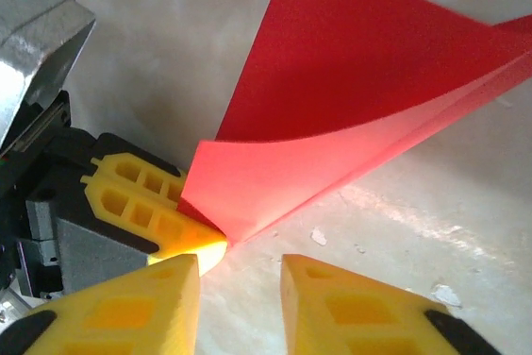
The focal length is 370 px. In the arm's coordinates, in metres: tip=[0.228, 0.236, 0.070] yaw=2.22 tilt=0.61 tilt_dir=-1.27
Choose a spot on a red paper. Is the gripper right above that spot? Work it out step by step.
Red paper: at (361, 67)
Spot straight below the gripper: (319, 198)
Gap right in the picture ≈ 0.010 m
Gap up in the picture ≈ 0.048 m
Picture right, in the arm's axes = (cos(yaw), sin(yaw)) = (cos(2.22), sin(2.22)) = (-0.605, 0.797)
Picture up, in the arm's axes = (-sin(yaw), cos(yaw)) = (-0.797, -0.605)
Move = gap right × picture right + gap up × picture up = 0.010 × (-0.605, 0.797) + 0.048 × (-0.797, -0.605) = (-0.044, -0.021) m
Goal = tip + move = (0.228, 0.236) + (-0.044, -0.021) = (0.184, 0.215) m
Distance to move = √((-0.044)² + (-0.021)²) = 0.049 m
Lined up (within 0.02 m)? 0.049 ≥ 0.02, so no
